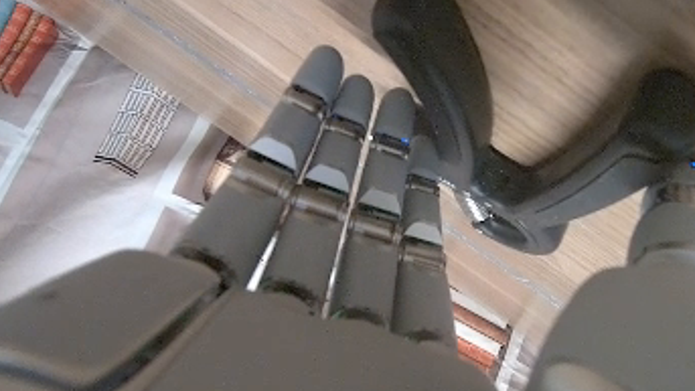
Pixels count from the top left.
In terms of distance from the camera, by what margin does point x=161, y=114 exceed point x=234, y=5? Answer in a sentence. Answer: How much farther point x=161, y=114 is than point x=234, y=5 from the camera: 41.8 centimeters.
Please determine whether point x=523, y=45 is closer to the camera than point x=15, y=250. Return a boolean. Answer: True
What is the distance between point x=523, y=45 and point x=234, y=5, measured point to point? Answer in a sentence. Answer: A straight line from point x=523, y=45 to point x=234, y=5 would be 16.7 centimeters long.
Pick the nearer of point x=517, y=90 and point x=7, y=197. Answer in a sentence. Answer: Of point x=7, y=197 and point x=517, y=90, the one nearer the lens is point x=517, y=90.
